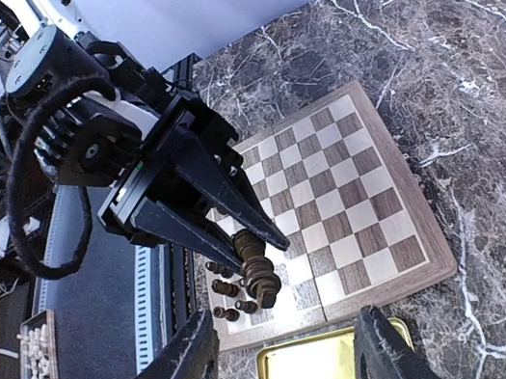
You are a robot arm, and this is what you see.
the board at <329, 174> horizontal side vs hand:
Right.
planar TCP move to the tray at <320, 359>:
3.7cm to the right, then 24.6cm down.
